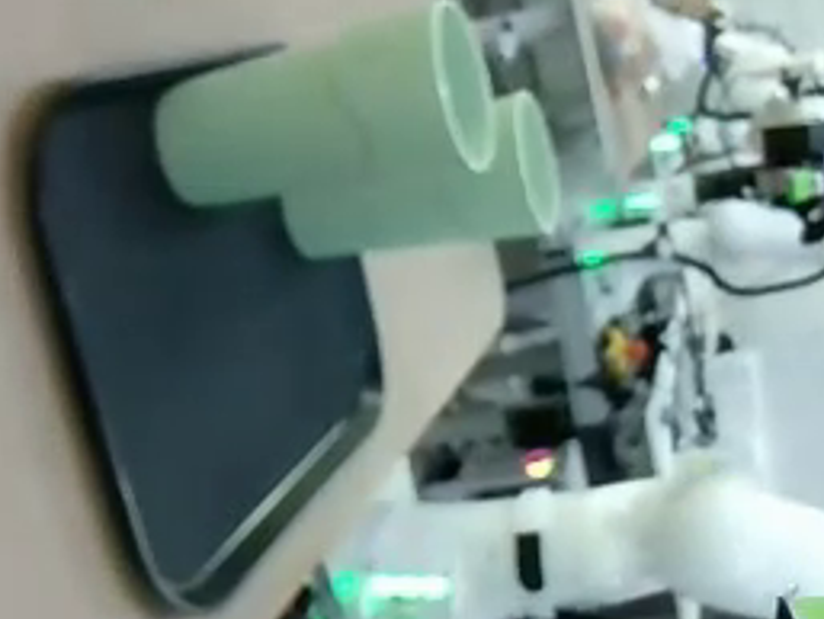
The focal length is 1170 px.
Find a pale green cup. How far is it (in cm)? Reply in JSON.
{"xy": [395, 97], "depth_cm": 54.1}
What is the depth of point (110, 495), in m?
0.510
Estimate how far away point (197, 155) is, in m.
0.589
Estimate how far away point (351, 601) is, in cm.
103.1
